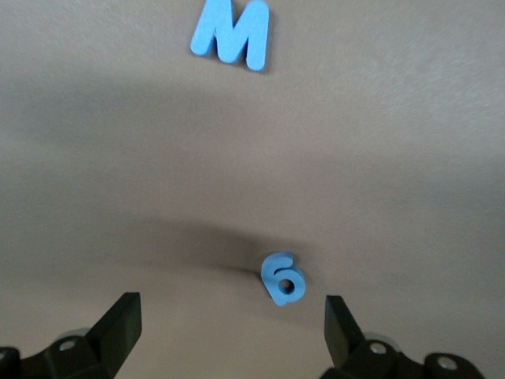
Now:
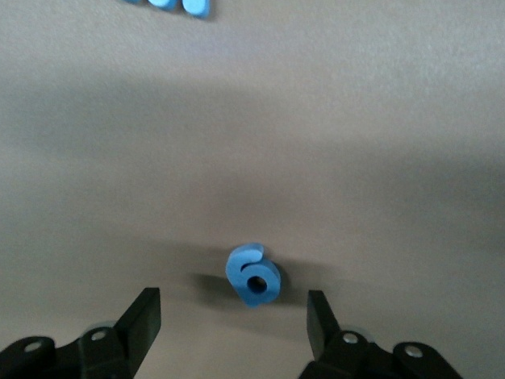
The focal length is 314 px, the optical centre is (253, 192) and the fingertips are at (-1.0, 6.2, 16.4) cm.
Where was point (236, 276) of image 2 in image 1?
[269, 278]
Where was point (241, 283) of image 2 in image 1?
[273, 284]
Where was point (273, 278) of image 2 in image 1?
[300, 281]
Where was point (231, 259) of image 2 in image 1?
[266, 264]
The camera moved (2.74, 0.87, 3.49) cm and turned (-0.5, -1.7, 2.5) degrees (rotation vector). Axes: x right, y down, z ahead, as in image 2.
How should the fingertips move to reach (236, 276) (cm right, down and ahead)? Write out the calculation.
In image 1: (269, 278)
Lens distortion: small
Without the rotation = (269, 278) rotated by (0.5, 1.7, -2.5) degrees = (282, 274)
Disparity in x = 282 − 236 = 46 px
Pixels from centre = 282 − 253 = 29 px
Depth = (focal length × move right − pixels from centre × move ahead) ÷ disparity = (314 × 2.74 − 29 × 3.49) ÷ 46 = (860.36 − 101.21) ÷ 46 = 759.15 ÷ 46 = 16.5 cm
Right of the camera = (x − centre x) × depth ÷ focal length = (236 − 253) × 16.5 ÷ 314 = -0.9 cm
Down from the camera = (y − centre y) × depth ÷ focal length = (276 − 192) × 16.5 ÷ 314 = 4.4 cm
Offset = (right, down, depth) − fingertips = (-0.9, 4.4, 16.5) − (-1.0, 6.2, 16.4) = (0.1, -1.8, 0.1) cm
Would the fingertips close on that exact spot? maybe
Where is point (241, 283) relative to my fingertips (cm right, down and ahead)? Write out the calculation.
In image 1: (273, 284)
Lens distortion: small
Without the rotation = (273, 284) rotated by (0.5, 1.7, -2.5) degrees = (286, 280)
Disparity in x = 286 − 241 = 45 px
Pixels from centre = 286 − 253 = 33 px
Depth = (focal length × move right − pixels from centre × move ahead) ÷ disparity = (314 × 2.74 − 33 × 3.49) ÷ 45 = (860.36 − 115.17) ÷ 45 = 745.19 ÷ 45 = 16.6 cm
Right of the camera = (x − centre x) × depth ÷ focal length = (241 − 253) × 16.6 ÷ 314 = -0.6 cm
Down from the camera = (y − centre y) × depth ÷ focal length = (283 − 192) × 16.6 ÷ 314 = 4.8 cm
Offset = (right, down, depth) − fingertips = (-0.6, 4.8, 16.6) − (-1.0, 6.2, 16.4) = (0.4, -1.4, 0.2) cm
Would the fingertips close on that exact spot? maybe
